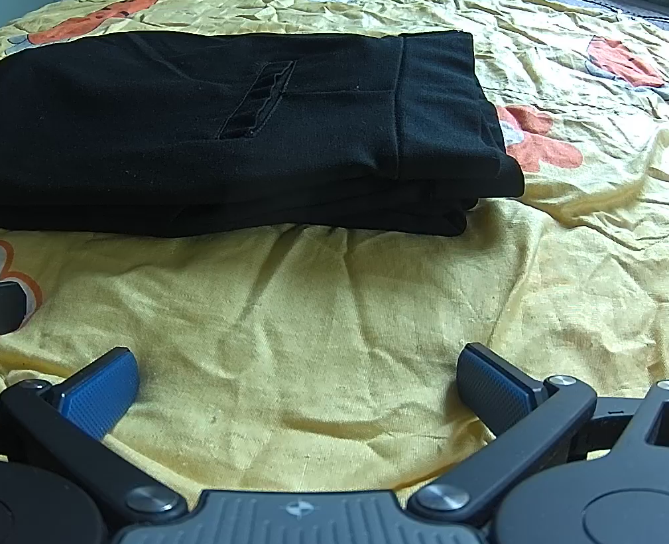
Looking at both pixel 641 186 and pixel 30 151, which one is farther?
pixel 641 186

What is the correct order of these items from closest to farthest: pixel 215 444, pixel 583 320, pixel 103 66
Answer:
1. pixel 215 444
2. pixel 583 320
3. pixel 103 66

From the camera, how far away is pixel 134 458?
12.1 centimetres

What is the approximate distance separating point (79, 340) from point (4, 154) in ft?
0.346

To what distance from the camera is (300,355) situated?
15.4 centimetres

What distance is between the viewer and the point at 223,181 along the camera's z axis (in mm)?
178

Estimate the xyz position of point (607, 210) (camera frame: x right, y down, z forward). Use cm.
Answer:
(13.7, -2.8, 22.2)

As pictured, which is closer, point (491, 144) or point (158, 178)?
point (158, 178)

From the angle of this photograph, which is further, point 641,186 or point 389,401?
point 641,186

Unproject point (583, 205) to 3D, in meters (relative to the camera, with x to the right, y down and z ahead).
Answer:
(0.122, -0.030, 0.220)

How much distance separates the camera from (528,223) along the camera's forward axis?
0.205 meters

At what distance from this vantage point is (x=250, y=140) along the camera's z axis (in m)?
0.195

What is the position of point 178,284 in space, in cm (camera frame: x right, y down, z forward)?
(-5.5, 0.5, 17.1)

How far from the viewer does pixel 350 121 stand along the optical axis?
205 millimetres

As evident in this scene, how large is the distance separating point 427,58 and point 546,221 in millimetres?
108

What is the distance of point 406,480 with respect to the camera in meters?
0.121

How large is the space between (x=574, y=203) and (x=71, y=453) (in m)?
0.226

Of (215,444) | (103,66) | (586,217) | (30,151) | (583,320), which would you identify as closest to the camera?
(215,444)

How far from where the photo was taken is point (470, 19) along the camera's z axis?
1.594 ft

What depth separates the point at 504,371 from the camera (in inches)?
4.68

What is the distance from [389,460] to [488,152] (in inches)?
4.92

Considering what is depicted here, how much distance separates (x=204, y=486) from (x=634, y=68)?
1.757 feet
